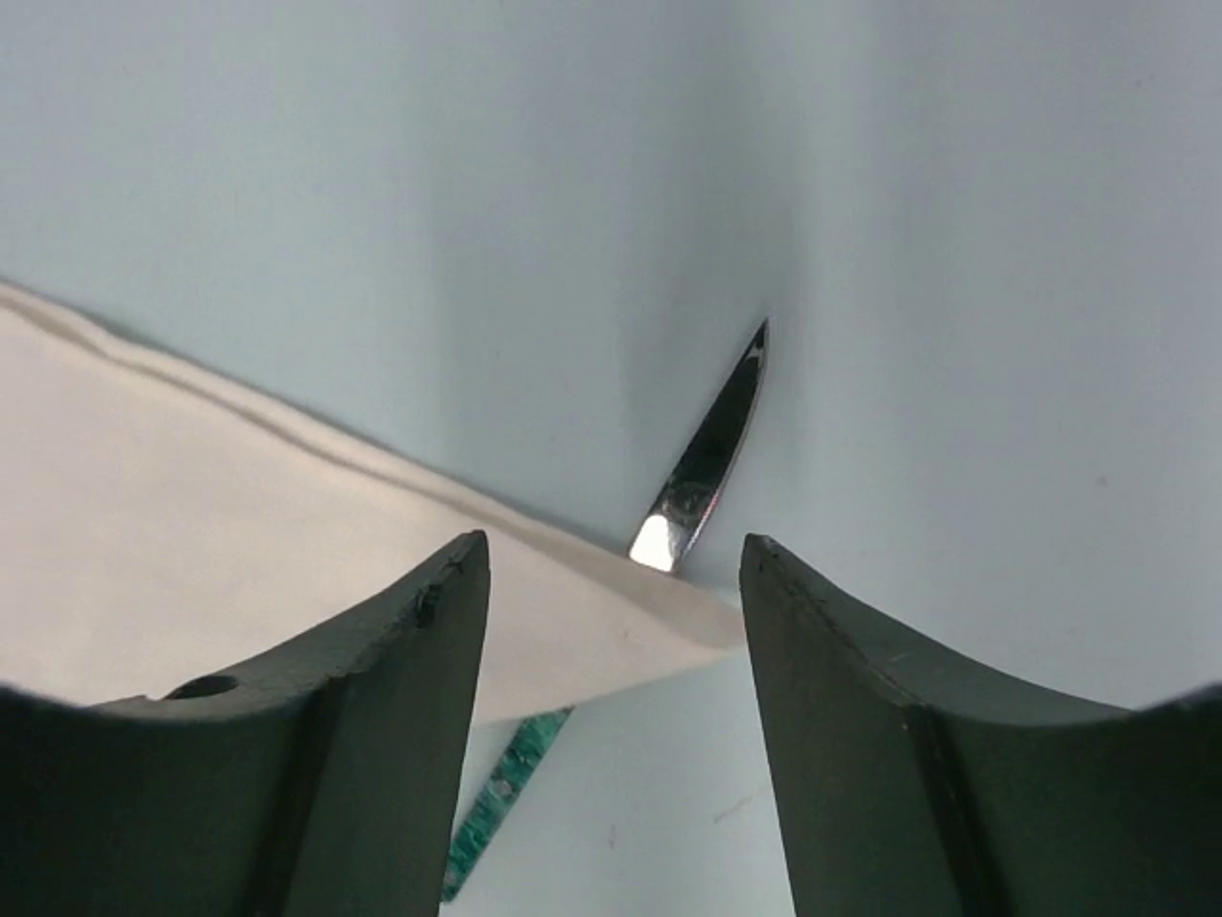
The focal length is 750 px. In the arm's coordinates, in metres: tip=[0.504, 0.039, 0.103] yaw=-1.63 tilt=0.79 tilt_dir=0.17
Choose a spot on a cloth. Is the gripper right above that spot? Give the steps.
Cloth: pixel (188, 520)
Spot straight below the gripper: (679, 486)
Offset right in the image ≈ -0.185 m
Offset up in the image ≈ -0.018 m
Image right, in the arm's axes = (cos(yaw), sin(yaw)) = (cos(-1.63), sin(-1.63)) = (-0.059, -0.998)
Image up, in the arm's axes = (-sin(yaw), cos(yaw)) = (0.998, -0.059)
Move = offset right × image right + offset up × image up = -0.185 × (-0.059, -0.998) + (-0.018) × (0.998, -0.059) = (-0.007, 0.186) m
Target = tip + move = (0.504, 0.039) + (-0.007, 0.186) = (0.497, 0.225) m
Distance to move = √((-0.007)² + 0.186²) = 0.186 m
Lined up (within 0.02 m)? 0.186 ≥ 0.02, so no
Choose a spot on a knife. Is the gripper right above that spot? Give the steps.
Knife: pixel (690, 495)
Spot straight below the gripper: (679, 486)
Offset right in the image ≈ 0.003 m
Offset up in the image ≈ -0.003 m
Image right, in the arm's axes = (cos(yaw), sin(yaw)) = (cos(-1.63), sin(-1.63)) = (-0.059, -0.998)
Image up, in the arm's axes = (-sin(yaw), cos(yaw)) = (0.998, -0.059)
Move = offset right × image right + offset up × image up = 0.003 × (-0.059, -0.998) + (-0.003) × (0.998, -0.059) = (-0.003, -0.003) m
Target = tip + move = (0.504, 0.039) + (-0.003, -0.003) = (0.501, 0.036) m
Distance to move = √((-0.003)² + (-0.003)²) = 0.004 m
Lined up (within 0.02 m)? 0.004 < 0.02, so yes
